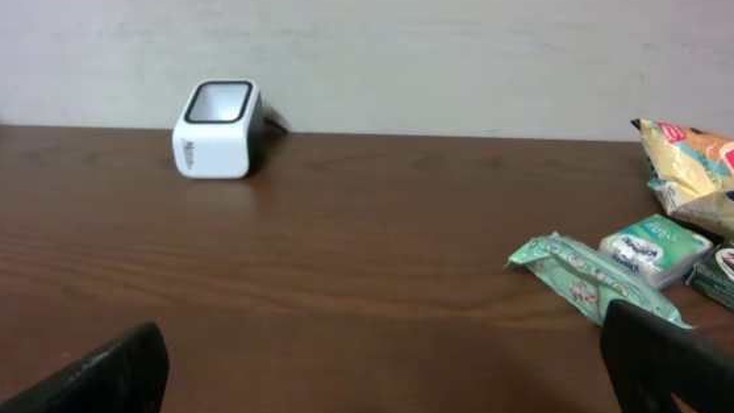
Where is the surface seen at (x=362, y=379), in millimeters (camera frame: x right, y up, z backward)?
(-3, -111, -278)

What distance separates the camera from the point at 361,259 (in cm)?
37.8

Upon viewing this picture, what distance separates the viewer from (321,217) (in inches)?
17.10

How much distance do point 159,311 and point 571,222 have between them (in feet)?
1.235

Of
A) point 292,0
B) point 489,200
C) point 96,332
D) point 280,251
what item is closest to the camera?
point 96,332

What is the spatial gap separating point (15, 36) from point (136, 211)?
0.387 metres

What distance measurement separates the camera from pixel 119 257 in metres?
0.389

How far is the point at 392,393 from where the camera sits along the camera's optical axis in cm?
26.8

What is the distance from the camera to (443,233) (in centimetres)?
40.7

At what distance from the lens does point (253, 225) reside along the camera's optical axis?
426 mm

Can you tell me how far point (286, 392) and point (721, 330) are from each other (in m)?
0.307

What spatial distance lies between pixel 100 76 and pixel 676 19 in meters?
0.762

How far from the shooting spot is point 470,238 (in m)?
0.398

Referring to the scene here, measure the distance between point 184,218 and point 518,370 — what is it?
0.340 meters

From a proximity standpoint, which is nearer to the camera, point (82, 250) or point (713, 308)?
point (713, 308)

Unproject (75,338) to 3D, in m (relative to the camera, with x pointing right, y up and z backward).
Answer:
(-0.211, -0.096, -0.312)

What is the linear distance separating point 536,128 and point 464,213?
221 mm

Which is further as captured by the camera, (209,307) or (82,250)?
(82,250)

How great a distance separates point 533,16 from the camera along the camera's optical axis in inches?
19.67

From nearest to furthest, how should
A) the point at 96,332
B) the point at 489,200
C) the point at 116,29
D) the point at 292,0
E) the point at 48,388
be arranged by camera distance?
the point at 48,388
the point at 96,332
the point at 489,200
the point at 292,0
the point at 116,29

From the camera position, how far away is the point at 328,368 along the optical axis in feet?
0.937

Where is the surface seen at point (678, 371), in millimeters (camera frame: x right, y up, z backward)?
(51, -27, -70)

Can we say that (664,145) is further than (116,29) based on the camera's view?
No
